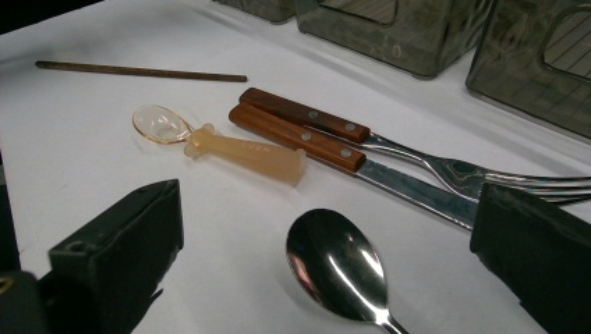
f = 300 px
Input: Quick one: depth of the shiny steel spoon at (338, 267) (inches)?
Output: approx. 4.8 in
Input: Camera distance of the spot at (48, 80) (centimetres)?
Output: approx. 30.4 cm
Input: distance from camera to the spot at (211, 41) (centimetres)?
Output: approx. 31.0 cm
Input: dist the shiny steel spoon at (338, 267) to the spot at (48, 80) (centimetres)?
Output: approx. 34.8 cm
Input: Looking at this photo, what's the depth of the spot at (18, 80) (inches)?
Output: approx. 12.4 in
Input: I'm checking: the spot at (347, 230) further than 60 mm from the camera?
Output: yes
